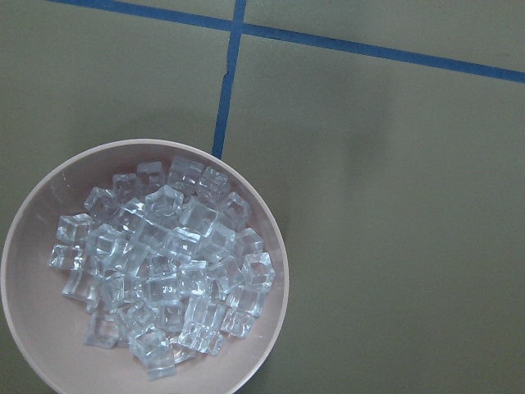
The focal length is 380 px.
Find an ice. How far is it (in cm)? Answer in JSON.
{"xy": [74, 227], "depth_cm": 31.0}
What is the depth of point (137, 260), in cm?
30.9
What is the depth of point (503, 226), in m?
0.377
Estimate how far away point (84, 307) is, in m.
0.325
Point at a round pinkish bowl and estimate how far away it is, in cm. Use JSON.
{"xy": [46, 320], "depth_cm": 29.8}
